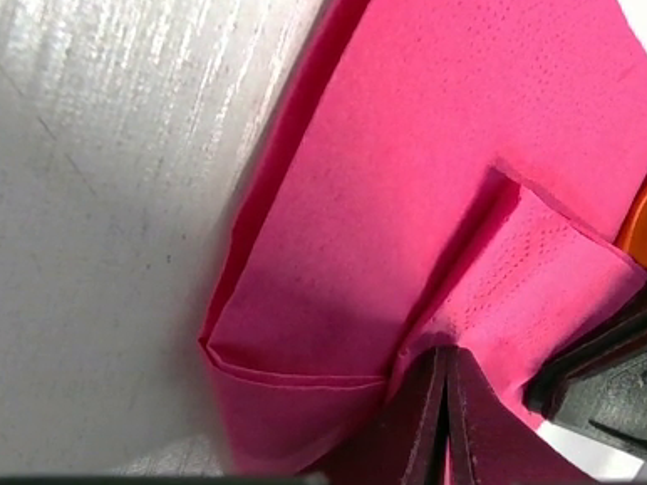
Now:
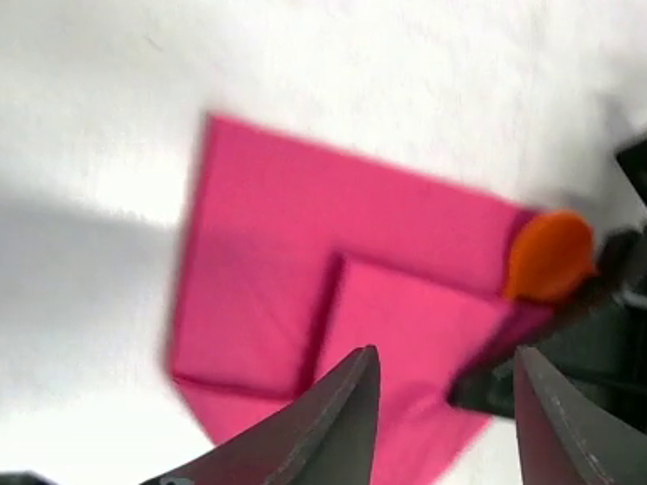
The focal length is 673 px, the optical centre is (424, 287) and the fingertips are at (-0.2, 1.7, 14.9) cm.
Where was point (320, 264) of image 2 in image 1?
[476, 182]
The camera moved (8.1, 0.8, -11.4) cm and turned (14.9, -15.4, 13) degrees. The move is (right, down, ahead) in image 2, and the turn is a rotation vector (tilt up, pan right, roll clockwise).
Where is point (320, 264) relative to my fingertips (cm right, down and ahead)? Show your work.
In image 1: (476, 182)
Lens distortion: small
With the camera's turn undone = (476, 182) rotated by (-14.9, 15.4, -13) degrees = (658, 326)
Parallax in x = 658 - 320 = 338 px
Pixels from centre = 658 - 424 = 234 px
Depth = (focal length · move right - pixels from centre · move ahead) / parallax = (673 · 8.1 - 234 · (-11.4)) / 338 = (5451.3 - (-2667.6)) / 338 = 8118.9 / 338 = 24.0 cm
Right of the camera = (x - centre x) · depth / focal length = (320 - 424) · 24.0 / 673 = -3.7 cm
Down from the camera = (y - centre y) · depth / focal length = (264 - 287) · 24.0 / 673 = -0.8 cm
From the fingertips = (right, down, depth) - fingertips = (-3.7, -0.8, 24.0) - (-0.2, 1.7, 14.9) = (-3.5, -2.5, 9.1) cm
Between the fingers? no
